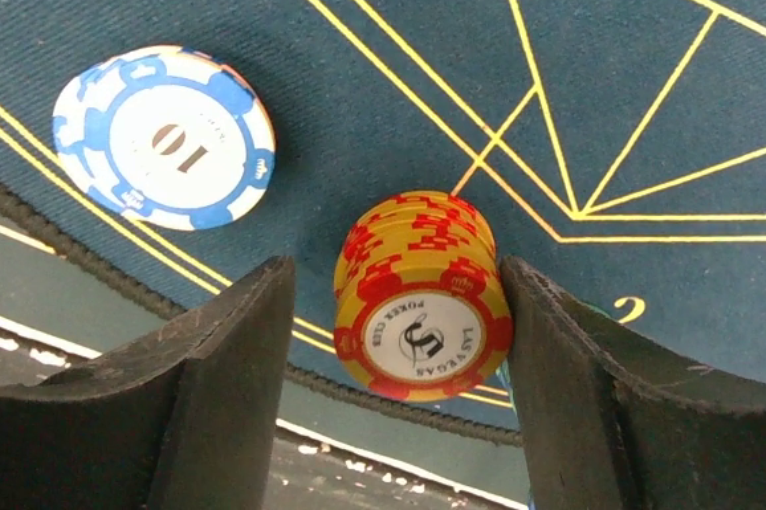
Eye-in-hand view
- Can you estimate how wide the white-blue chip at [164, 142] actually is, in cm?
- around 5.0 centimetres
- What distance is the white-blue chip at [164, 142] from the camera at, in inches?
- around 4.7 inches
